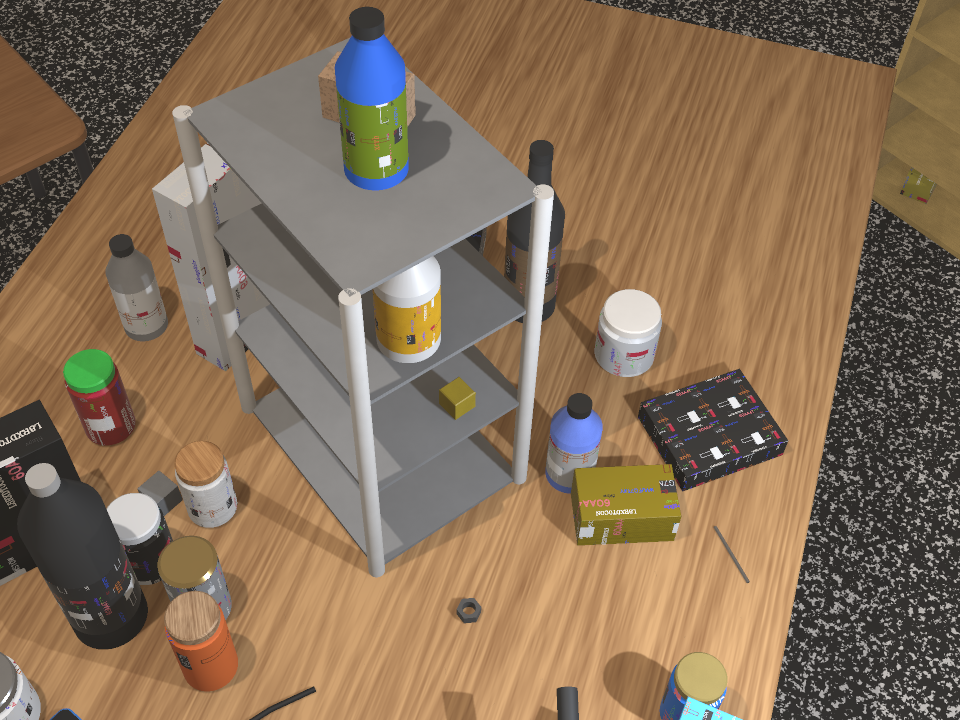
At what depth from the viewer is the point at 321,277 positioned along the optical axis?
4.329 ft

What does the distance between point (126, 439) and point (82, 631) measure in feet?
0.967

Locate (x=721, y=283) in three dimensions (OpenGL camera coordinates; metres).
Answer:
(0.354, 0.112, -1.786)

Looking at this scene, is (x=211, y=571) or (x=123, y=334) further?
(x=123, y=334)

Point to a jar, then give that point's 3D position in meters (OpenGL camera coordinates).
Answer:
(205, 484), at (-0.325, -0.147, -1.443)

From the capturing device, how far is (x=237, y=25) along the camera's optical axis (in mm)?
2126

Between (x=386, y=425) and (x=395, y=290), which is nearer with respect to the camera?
(x=395, y=290)

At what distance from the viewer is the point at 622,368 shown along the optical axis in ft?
5.436

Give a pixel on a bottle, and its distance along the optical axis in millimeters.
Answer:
(372,104), 1079 millimeters

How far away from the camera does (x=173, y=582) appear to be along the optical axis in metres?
1.342

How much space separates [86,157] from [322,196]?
1.359 metres

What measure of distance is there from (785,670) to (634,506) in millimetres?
854

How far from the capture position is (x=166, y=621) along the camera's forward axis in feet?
4.251

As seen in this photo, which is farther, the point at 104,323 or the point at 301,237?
the point at 104,323

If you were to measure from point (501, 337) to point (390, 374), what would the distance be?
49.2cm

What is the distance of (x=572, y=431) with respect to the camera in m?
1.471

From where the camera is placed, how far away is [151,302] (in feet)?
5.414

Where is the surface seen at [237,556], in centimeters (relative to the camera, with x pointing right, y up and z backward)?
(-29.8, -24.2, -149.9)

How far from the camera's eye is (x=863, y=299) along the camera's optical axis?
269.4 cm
